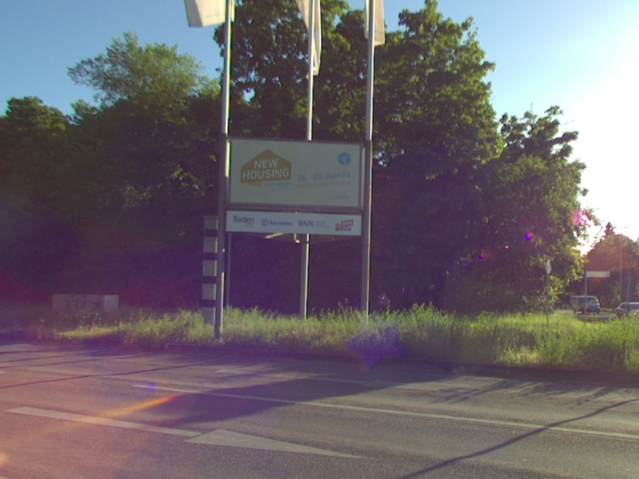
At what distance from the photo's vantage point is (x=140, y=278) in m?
39.7

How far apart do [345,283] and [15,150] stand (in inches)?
1424

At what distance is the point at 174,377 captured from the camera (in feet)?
33.7

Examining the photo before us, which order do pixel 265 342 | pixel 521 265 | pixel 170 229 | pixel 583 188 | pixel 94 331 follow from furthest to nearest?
pixel 583 188 → pixel 170 229 → pixel 521 265 → pixel 94 331 → pixel 265 342

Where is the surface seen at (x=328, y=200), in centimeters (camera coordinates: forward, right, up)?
(1426, 24, 86)

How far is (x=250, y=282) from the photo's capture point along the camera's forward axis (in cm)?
3569

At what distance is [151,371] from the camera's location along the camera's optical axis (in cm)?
1105

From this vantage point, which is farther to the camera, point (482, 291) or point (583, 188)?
point (583, 188)

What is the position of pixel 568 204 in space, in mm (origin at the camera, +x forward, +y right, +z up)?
(32111, 13462, 1908)

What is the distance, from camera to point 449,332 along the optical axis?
1062cm

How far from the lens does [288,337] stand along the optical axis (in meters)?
13.1

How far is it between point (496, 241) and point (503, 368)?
96.4 feet

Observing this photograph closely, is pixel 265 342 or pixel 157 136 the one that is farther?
pixel 157 136

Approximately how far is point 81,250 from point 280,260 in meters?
16.5

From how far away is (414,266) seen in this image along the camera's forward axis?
32829 mm

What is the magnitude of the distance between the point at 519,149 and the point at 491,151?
8.55 metres

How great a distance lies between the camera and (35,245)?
4369 cm

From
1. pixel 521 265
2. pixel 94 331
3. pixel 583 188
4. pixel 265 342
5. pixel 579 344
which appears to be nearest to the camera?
pixel 579 344

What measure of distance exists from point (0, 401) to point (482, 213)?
2651 centimetres

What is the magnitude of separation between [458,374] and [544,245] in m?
22.6

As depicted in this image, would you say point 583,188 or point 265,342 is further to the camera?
point 583,188

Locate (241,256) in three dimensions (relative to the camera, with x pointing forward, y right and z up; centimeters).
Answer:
(3400, -400, -90)

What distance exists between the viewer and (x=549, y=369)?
30.6 feet
